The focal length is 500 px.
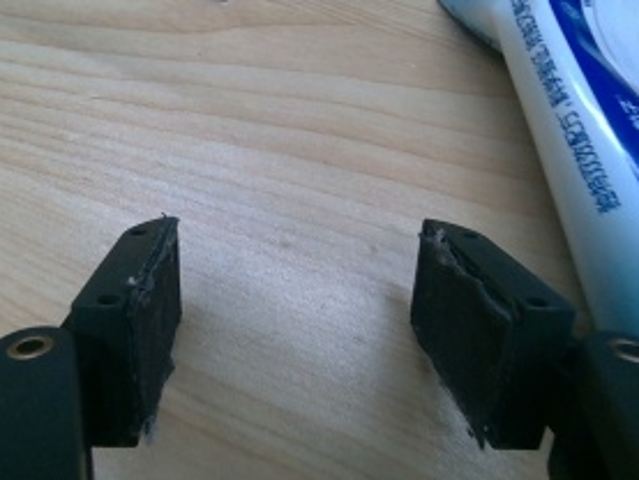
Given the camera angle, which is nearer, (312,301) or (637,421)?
(637,421)

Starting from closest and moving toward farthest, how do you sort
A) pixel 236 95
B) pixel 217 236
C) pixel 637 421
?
pixel 637 421
pixel 217 236
pixel 236 95

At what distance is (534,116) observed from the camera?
0.11 metres

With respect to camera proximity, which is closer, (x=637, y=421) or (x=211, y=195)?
(x=637, y=421)

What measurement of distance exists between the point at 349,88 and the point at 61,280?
91 mm

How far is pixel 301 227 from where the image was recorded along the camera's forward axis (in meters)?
0.12

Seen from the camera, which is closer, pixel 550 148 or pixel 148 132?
pixel 550 148

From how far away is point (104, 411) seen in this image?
0.223 ft

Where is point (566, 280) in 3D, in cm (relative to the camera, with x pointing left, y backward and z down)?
(-5.5, -12.0, 0.9)

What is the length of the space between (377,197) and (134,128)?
6.6 centimetres

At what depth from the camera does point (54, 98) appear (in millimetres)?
132

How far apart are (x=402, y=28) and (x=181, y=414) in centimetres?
12.7

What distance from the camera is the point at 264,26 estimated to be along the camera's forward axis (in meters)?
0.15

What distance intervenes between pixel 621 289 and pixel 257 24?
0.12 m

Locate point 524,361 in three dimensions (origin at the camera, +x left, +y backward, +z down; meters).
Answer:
(-0.027, -0.071, 0.016)

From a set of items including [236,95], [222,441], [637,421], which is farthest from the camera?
[236,95]

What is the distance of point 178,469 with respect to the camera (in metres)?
0.09

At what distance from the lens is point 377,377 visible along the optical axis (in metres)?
0.10

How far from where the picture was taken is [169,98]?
13.6 cm

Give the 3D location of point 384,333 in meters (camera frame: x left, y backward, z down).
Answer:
(-0.013, -0.110, 0.020)

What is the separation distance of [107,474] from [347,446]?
4.6cm

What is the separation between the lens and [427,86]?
0.15 metres
